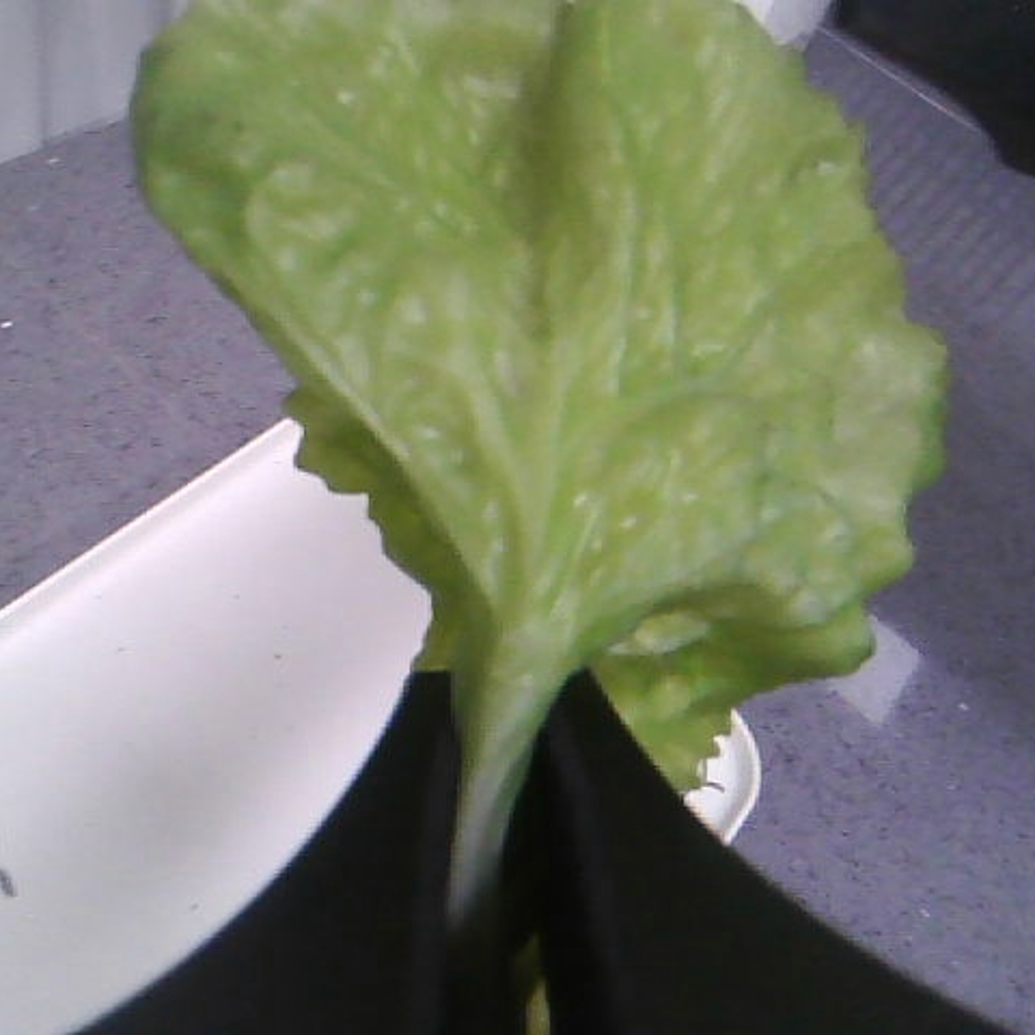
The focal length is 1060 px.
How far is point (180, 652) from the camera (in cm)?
41.9
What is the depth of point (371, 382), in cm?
10.0
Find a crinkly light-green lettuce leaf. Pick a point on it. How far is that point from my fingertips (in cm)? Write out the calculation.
Where the fingertips would meet: at (492, 737), depth ≈ 12.0 cm
Crinkly light-green lettuce leaf: at (566, 268), depth ≈ 10.7 cm
Ahead = object depth - fingertip depth = 10.7 - 12.0 = -1.3 cm
Right of the fingertips ≈ 0.7 cm
Down from the fingertips ≈ -5.0 cm
Distance = √(ahead² + right² + down²) = √((-1.3)² + 0.7² + (-5.0)²) = 5.2 cm
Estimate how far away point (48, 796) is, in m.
0.376
